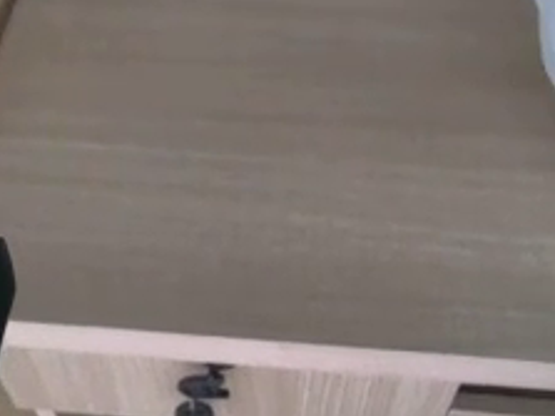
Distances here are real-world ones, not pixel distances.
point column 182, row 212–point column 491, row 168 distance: 19 centimetres.
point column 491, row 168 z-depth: 52 centimetres.
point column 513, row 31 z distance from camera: 61 centimetres.
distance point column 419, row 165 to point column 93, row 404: 26 centimetres.
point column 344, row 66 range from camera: 57 centimetres.
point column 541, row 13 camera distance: 46 centimetres.
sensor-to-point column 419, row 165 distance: 52 centimetres.
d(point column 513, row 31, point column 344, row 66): 13 centimetres.
